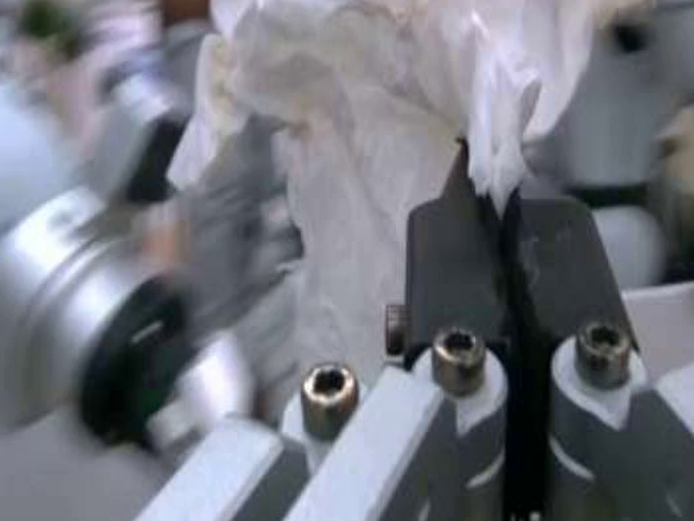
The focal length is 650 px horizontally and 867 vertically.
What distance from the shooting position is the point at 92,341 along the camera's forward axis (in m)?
0.328

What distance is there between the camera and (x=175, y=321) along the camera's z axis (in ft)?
1.153

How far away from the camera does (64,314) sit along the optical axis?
33.1cm

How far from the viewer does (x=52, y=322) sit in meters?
0.330

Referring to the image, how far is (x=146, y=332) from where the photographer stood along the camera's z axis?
344mm

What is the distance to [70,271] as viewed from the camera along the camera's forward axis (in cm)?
33.5

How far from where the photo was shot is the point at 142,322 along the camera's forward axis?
13.54 inches
